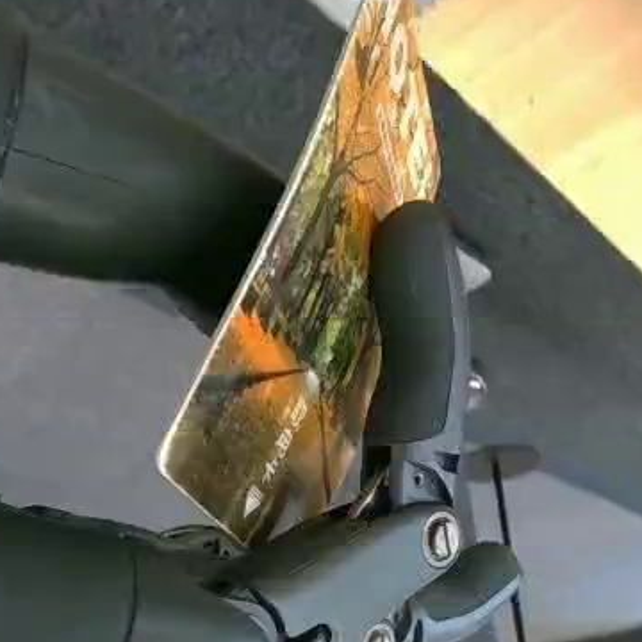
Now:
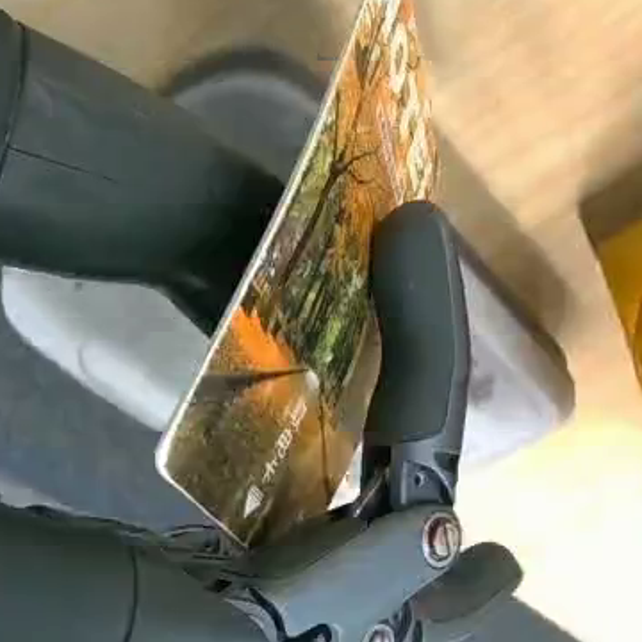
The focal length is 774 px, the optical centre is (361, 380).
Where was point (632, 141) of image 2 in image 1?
out of view
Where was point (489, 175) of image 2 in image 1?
out of view
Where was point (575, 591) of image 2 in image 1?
[623, 186]
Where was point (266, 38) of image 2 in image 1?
out of view
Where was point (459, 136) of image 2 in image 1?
out of view
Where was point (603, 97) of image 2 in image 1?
out of view
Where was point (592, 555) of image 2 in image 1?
out of view
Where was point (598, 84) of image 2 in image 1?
out of view
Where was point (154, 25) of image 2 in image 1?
out of view
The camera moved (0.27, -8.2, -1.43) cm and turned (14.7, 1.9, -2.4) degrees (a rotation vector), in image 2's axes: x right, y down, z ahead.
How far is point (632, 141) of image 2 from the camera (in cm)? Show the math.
Same point in image 1: out of view, so can't triangulate
Estimated depth ≈ 17.7 cm
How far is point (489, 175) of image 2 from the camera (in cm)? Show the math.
Same point in image 1: out of view, so can't triangulate
Estimated depth ≈ 18.2 cm
